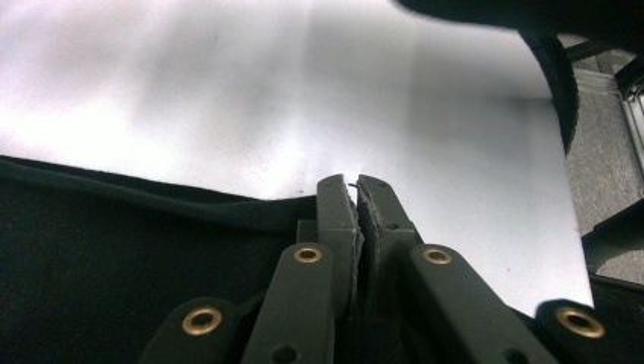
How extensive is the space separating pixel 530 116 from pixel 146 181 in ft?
0.598

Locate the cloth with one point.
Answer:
(114, 288)

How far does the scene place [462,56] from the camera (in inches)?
6.97

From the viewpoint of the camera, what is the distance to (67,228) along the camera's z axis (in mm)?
123

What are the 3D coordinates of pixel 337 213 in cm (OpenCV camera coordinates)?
(0.4, 0.8, 8.9)

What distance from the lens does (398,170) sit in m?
0.145

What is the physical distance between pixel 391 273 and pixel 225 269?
52mm

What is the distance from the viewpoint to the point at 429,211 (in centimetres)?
13.8

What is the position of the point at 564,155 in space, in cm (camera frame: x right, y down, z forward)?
(11.6, -1.3, 15.6)

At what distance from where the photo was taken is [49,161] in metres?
0.137

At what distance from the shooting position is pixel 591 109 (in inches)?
41.02

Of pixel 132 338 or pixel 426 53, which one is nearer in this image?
pixel 132 338

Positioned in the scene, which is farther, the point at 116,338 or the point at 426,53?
the point at 426,53

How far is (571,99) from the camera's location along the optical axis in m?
0.165

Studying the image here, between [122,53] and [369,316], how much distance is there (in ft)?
0.549

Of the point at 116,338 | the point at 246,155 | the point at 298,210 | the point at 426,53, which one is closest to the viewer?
the point at 116,338

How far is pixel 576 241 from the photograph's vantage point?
137 mm

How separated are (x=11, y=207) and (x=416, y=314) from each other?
5.87 inches
